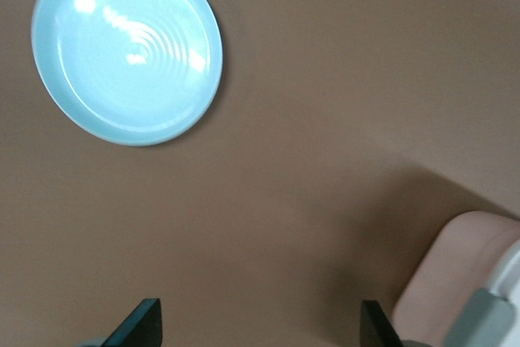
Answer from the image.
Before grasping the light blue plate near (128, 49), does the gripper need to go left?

yep

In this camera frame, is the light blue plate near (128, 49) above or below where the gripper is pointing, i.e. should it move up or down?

Aiming the end effector at the light blue plate near (128, 49) requires, in the camera image, a move up.

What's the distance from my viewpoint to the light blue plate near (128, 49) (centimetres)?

The camera's distance to the light blue plate near (128, 49) comes out to 34.8 cm.

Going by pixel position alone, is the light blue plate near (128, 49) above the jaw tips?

Yep.

